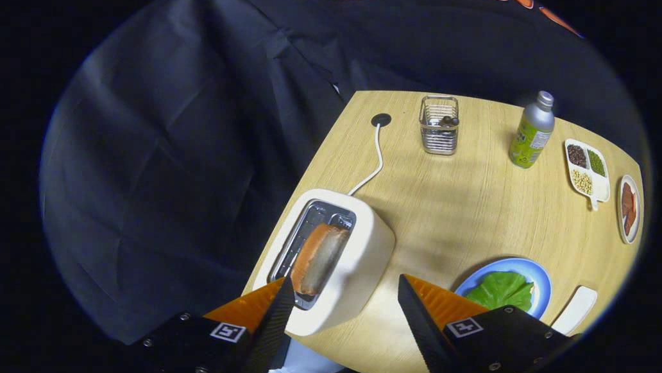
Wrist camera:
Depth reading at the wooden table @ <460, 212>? 34.4 centimeters
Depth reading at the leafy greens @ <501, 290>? 21.3 centimeters
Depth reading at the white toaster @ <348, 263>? 22.8 centimeters
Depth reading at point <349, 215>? 26.0 centimeters
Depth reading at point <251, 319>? 8.1 centimeters
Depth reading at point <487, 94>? 45.8 centimeters
